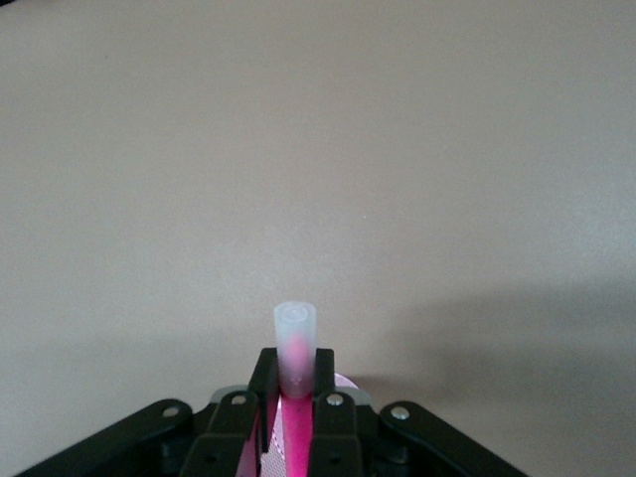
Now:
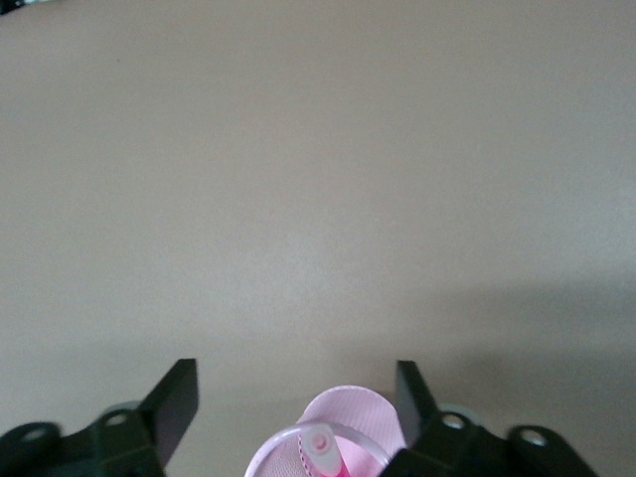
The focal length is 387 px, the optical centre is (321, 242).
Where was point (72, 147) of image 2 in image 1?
[60, 140]
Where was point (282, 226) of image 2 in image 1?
[260, 219]
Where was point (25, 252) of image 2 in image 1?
[14, 242]
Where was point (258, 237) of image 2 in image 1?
[238, 229]
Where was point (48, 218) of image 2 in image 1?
[36, 208]
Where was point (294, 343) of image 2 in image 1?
[270, 329]
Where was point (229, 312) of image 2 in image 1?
[209, 300]
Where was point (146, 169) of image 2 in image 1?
[132, 163]
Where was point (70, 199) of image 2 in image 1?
[58, 190]
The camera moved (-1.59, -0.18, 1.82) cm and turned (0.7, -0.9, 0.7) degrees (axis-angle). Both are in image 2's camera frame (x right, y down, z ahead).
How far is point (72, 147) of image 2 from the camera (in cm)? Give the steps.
In image 1: (60, 140)
Lens distortion: small
Corrected for the turn = (60, 140) rotated by (-0.7, 0.9, -0.7) degrees = (68, 149)
Shift in x = 68 - 72 = -4 px, too small to triangulate
Estimated depth ~ 38.0 cm
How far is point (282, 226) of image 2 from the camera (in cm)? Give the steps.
In image 1: (260, 219)
Lens distortion: small
Corrected for the turn = (260, 219) rotated by (-0.7, 0.9, -0.7) degrees = (266, 224)
Shift in x = 266 - 282 = -16 px
Pixels from centre = 266 - 321 = -55 px
Depth = (focal length * move right - pixels from centre * move ahead) / shift = (387 * (-1.59) - (-55) * 1.82) / (-16) = (-615.33 - (-100.1)) / (-16) = -515.23 / (-16) = 32.2 cm
